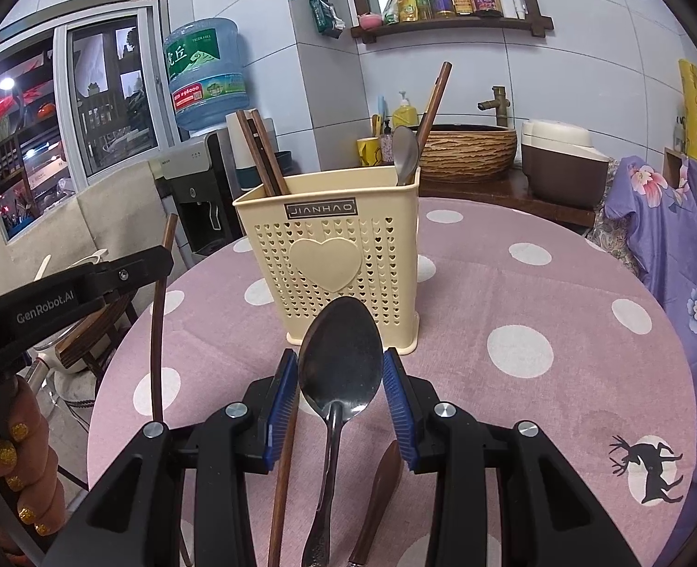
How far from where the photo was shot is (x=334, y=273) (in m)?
0.222

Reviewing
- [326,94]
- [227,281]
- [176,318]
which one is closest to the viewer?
[176,318]

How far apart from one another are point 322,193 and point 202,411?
8.72 inches

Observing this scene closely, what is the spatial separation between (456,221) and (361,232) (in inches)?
13.93

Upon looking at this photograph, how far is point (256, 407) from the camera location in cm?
7.9

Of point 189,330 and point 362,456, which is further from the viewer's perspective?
point 189,330

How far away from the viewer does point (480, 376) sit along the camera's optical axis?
0.721ft

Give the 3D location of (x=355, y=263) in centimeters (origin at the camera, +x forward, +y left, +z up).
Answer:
(21.2, -0.5, 1.5)

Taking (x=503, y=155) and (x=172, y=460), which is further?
(x=503, y=155)

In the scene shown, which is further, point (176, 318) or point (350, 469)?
point (176, 318)

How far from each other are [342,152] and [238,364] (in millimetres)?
877

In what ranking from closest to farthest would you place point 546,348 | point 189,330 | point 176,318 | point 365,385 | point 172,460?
point 172,460
point 365,385
point 546,348
point 189,330
point 176,318

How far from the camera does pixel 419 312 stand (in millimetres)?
303

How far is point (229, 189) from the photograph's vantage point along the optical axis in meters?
0.757

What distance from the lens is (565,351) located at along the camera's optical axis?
0.214 meters

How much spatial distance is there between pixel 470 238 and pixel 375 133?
796 millimetres

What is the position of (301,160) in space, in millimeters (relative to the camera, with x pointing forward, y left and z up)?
(881, 154, 409)

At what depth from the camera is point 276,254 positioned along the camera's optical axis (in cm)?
22.6

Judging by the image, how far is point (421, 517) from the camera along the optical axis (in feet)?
0.436

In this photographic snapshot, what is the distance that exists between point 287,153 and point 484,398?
2.782 feet

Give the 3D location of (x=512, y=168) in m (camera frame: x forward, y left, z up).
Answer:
(0.801, -0.563, 0.392)

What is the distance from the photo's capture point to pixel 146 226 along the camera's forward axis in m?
0.821

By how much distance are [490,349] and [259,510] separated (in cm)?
23.8
